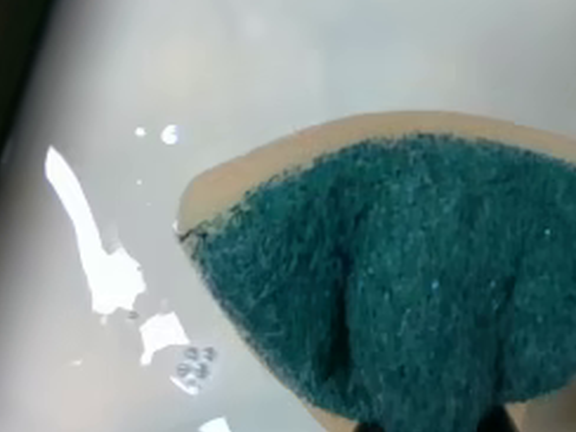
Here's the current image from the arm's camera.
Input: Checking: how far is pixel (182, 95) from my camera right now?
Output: The camera sees pixel (182, 95) at a depth of 20.2 cm.
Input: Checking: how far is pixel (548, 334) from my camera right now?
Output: The camera sees pixel (548, 334) at a depth of 8.5 cm.
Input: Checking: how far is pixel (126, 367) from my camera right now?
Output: The camera sees pixel (126, 367) at a depth of 19.3 cm.
